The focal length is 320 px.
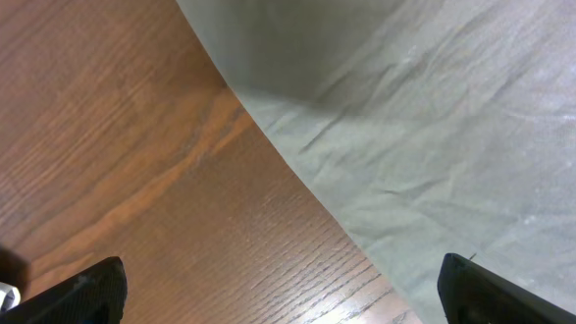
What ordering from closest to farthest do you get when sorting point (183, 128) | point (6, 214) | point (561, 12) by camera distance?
point (561, 12) → point (183, 128) → point (6, 214)

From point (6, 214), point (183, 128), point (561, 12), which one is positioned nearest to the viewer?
point (561, 12)

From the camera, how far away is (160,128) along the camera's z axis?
260 mm

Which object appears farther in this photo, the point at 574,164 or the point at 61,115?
the point at 61,115

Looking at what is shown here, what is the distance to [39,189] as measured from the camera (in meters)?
0.28

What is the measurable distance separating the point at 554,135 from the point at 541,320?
192mm

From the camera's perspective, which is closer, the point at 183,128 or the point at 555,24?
the point at 555,24

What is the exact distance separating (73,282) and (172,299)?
0.21 m

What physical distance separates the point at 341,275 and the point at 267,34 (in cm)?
18.8

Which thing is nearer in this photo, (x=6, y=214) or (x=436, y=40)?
(x=436, y=40)

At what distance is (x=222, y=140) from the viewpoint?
25.2 centimetres

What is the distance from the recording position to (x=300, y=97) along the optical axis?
0.761 feet

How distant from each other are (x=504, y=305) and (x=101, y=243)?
11.48 inches

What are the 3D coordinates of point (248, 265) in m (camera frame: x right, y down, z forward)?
(-0.031, 0.081, 0.249)

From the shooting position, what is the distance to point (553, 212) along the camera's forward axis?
0.684ft

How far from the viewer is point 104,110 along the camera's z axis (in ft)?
0.88

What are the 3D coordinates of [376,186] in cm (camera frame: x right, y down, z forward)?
(6.2, 1.7, 22.6)

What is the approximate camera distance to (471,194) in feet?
0.71

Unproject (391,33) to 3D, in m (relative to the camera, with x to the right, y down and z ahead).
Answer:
(0.066, -0.082, 0.206)

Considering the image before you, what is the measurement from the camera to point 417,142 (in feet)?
0.71

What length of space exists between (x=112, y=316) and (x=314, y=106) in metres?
0.18

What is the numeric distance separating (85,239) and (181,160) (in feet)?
0.37

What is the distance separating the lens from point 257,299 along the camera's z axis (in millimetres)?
248
